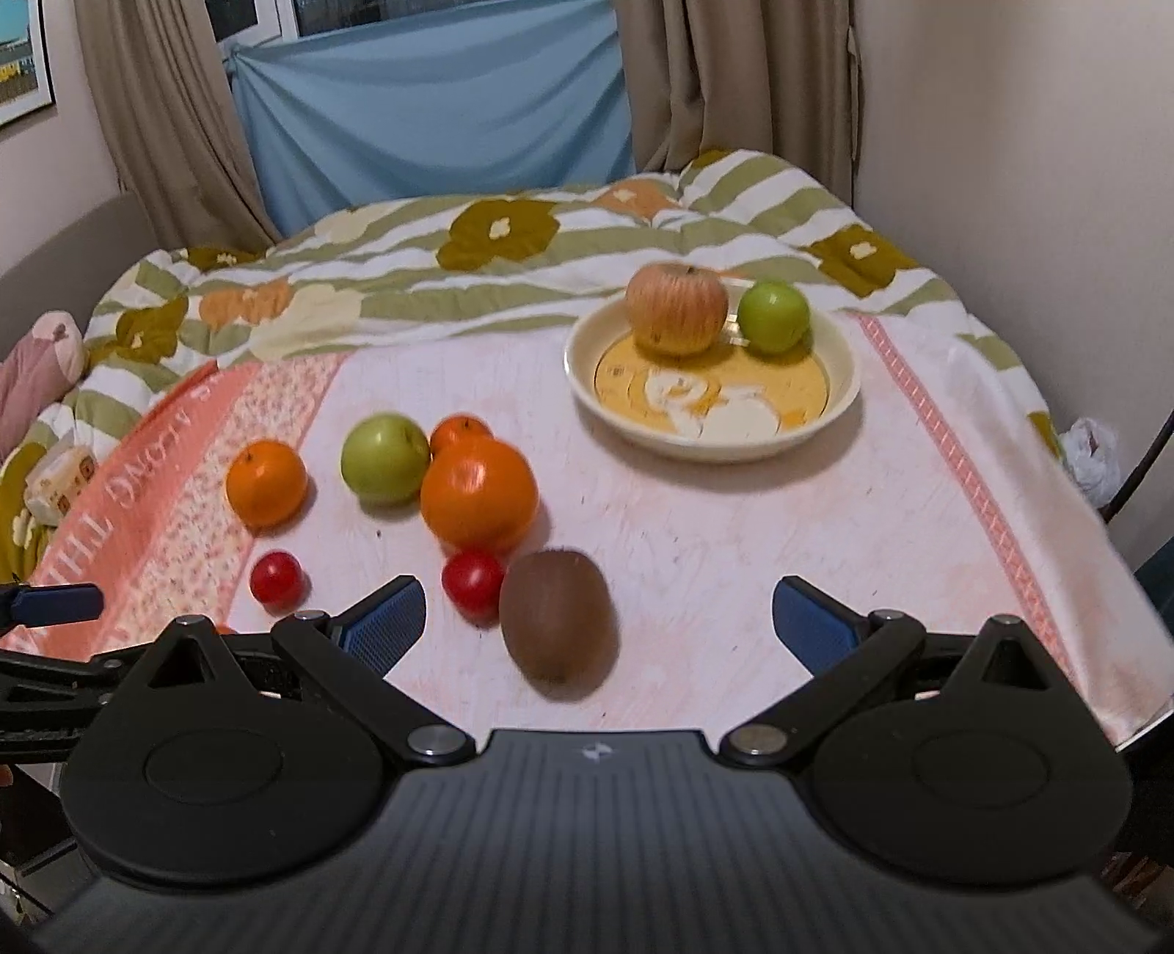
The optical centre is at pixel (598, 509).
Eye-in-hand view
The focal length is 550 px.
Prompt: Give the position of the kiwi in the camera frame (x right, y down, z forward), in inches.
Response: [-0.6, 2.8, 8.6]

